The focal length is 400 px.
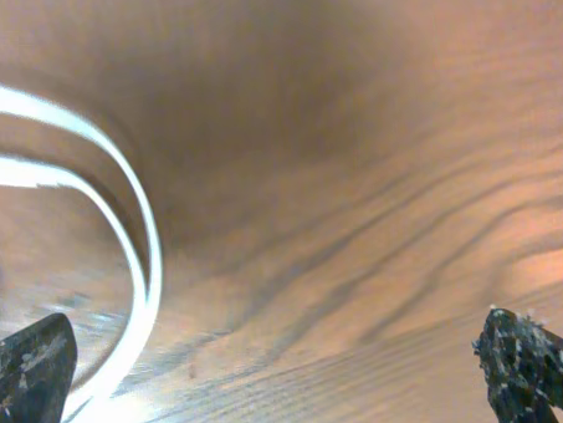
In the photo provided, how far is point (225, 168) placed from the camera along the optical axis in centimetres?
19.0

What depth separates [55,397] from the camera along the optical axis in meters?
0.09

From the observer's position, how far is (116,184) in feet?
0.58

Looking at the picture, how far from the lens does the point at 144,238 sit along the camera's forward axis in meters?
0.18

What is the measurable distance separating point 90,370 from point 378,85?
193 mm

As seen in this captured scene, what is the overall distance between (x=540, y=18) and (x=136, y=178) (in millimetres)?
249

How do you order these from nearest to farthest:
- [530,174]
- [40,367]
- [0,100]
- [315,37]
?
[40,367]
[0,100]
[315,37]
[530,174]

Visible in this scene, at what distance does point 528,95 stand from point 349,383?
7.50 inches

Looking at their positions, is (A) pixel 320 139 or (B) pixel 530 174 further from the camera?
(B) pixel 530 174

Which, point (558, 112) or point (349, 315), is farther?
point (558, 112)

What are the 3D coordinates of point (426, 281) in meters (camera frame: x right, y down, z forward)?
(0.075, 0.036, 0.210)

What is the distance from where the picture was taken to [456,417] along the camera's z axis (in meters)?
0.21

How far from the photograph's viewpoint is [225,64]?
0.19m

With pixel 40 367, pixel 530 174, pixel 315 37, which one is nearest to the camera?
pixel 40 367

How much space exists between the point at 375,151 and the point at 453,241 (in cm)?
6.3

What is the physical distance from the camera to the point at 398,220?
0.21 meters

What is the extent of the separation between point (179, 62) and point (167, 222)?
76 millimetres

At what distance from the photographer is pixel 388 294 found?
0.20 m

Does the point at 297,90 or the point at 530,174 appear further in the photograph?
the point at 530,174

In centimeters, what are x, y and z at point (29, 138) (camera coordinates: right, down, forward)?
(-10.9, -3.1, 17.0)

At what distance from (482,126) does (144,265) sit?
0.632 ft

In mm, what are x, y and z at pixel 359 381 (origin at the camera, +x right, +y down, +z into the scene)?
(38, 83, 197)

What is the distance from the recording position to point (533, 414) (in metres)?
0.07
